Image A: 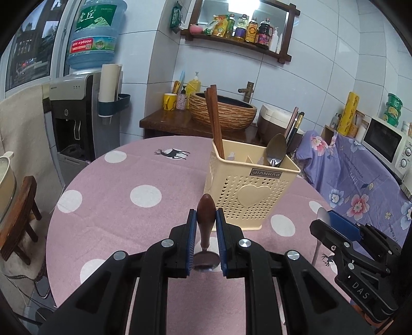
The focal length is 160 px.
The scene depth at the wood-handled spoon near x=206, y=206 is 0.12 meters.
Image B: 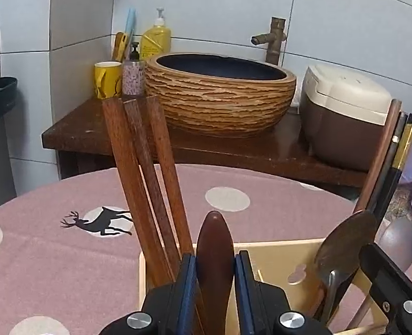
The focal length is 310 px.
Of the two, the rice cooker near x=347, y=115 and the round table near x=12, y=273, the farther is the rice cooker.
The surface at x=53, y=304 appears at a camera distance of 0.28 meters.
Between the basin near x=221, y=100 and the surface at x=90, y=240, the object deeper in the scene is the basin near x=221, y=100.
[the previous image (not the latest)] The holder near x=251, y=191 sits 0.23 meters from the camera.
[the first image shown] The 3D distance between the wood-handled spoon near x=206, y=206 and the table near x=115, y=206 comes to 0.25 meters.
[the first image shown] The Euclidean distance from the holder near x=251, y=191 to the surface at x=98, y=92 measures 0.71 meters.
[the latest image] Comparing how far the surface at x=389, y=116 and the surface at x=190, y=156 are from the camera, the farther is the surface at x=190, y=156.
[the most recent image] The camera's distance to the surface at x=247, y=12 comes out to 0.93 meters.
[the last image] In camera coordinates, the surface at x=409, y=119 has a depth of 0.18 meters.
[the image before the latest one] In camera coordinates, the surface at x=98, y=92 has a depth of 0.50 meters.
